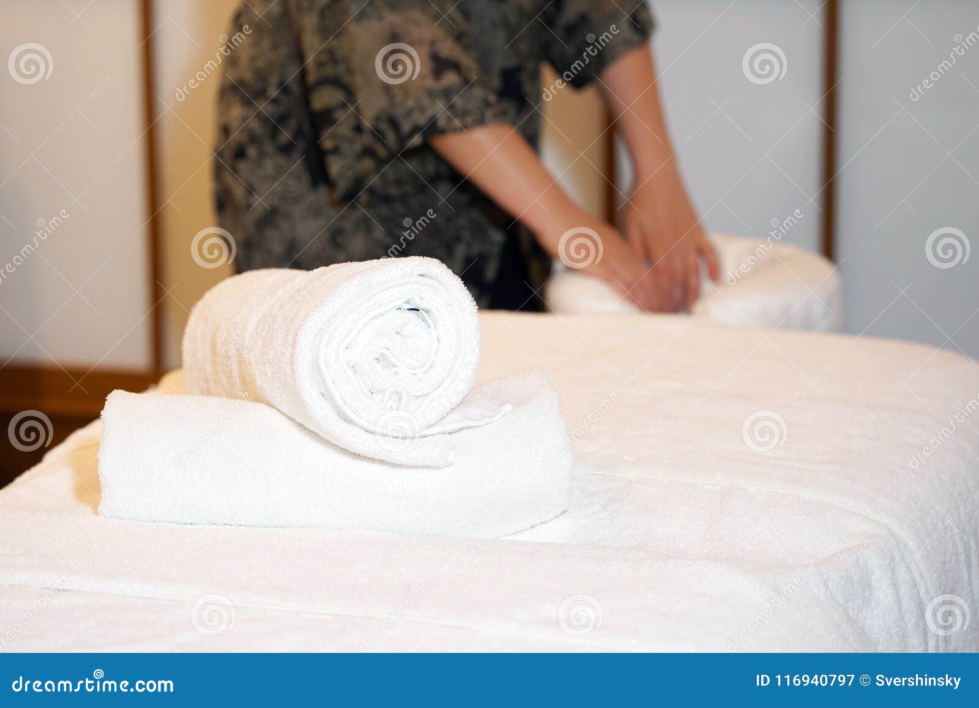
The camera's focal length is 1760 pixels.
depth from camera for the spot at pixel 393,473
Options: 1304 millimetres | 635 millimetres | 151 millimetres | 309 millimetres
1304 millimetres
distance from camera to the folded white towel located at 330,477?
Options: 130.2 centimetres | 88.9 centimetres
130.2 centimetres
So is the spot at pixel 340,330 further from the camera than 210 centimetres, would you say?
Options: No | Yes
No
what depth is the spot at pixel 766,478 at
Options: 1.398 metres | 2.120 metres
1.398 metres
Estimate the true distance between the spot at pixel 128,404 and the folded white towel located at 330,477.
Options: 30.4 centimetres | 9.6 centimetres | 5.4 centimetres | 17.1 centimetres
17.1 centimetres
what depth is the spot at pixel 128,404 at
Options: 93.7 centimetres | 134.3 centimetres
134.3 centimetres
